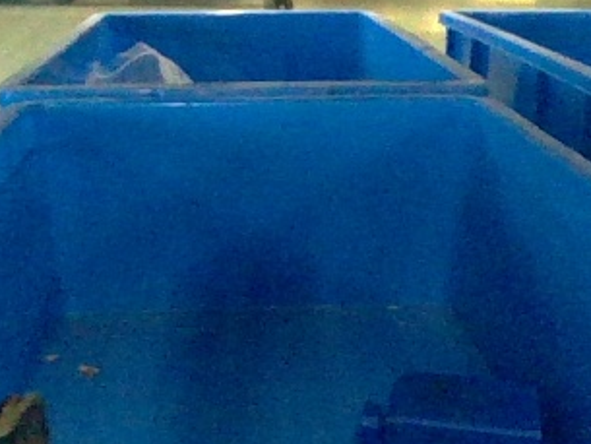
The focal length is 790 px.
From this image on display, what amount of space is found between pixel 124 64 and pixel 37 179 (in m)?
0.285

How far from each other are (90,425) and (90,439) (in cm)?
1.2

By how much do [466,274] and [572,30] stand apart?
586 millimetres

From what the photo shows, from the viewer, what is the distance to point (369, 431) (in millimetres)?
414

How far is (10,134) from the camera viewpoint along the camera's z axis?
1.504 feet

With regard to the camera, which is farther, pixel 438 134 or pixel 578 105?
pixel 578 105

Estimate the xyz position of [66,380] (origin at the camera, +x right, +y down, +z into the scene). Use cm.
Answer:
(-14.4, 10.0, 48.1)

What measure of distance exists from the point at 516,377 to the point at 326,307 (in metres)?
0.159

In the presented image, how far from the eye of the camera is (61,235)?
53.6cm

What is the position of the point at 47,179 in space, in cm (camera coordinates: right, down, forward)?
(-16.7, -2.9, 51.9)

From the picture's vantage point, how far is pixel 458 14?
955 mm

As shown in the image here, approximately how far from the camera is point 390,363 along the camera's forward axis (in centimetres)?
50.3

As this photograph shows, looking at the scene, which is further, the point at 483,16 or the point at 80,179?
the point at 483,16

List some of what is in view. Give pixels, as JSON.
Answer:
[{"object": "large blue bin", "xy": [262, 198]}]

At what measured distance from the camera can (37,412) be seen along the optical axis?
0.095 meters

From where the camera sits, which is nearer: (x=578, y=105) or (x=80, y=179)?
(x=80, y=179)

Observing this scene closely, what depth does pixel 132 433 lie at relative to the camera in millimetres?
439

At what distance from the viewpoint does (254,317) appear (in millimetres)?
553
